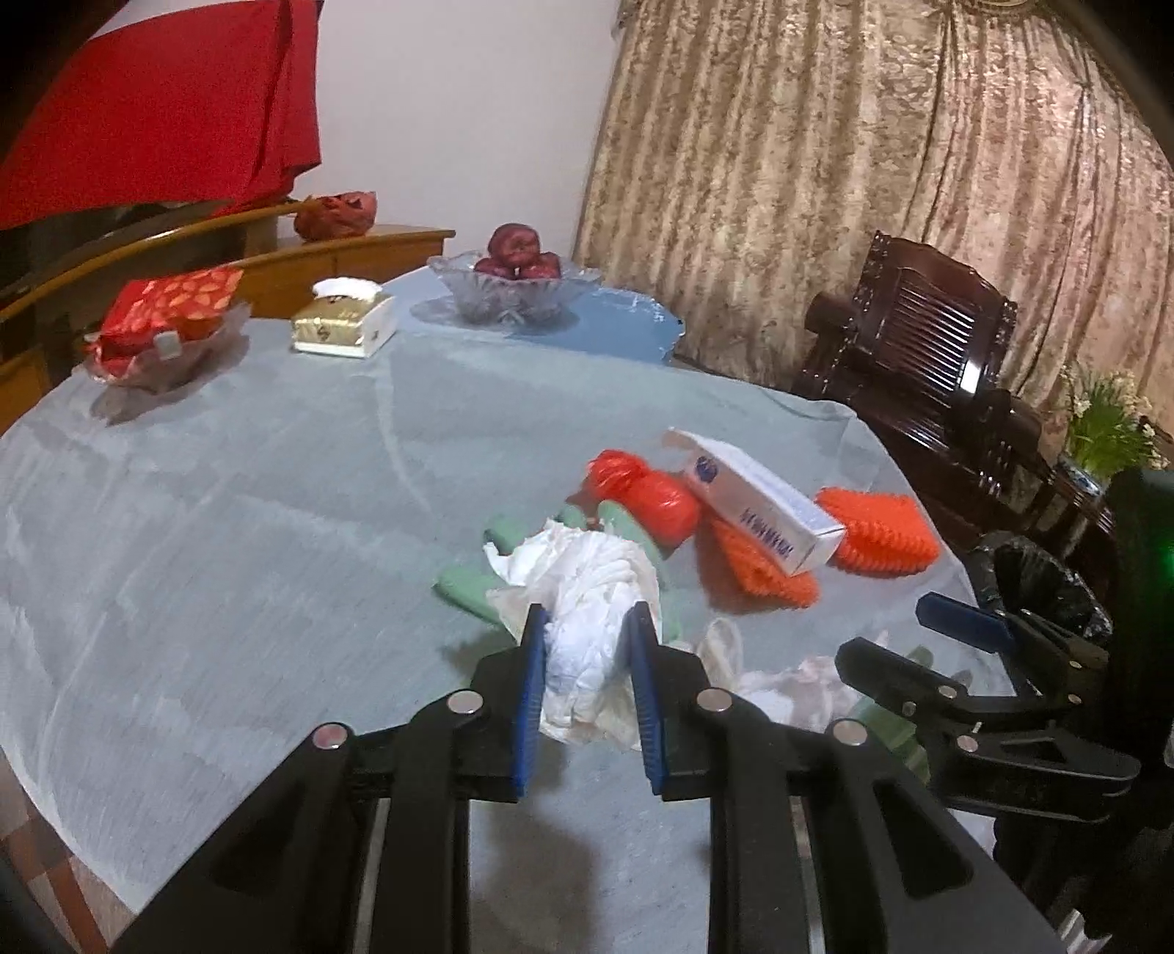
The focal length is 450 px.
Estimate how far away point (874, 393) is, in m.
1.322
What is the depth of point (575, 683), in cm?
11.6
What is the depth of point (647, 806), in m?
0.154
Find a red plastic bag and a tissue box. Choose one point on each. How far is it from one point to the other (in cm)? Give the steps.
Red plastic bag: pixel (662, 505), depth ≈ 26.2 cm
Tissue box: pixel (344, 326), depth ≈ 43.3 cm
Offset across the image ≈ 38.0 cm
Depth offset = 43.3 - 26.2 = 17.1 cm
Total distance = √(offset across the image² + depth offset²) = √(38.0² + 17.1²) = 41.7 cm
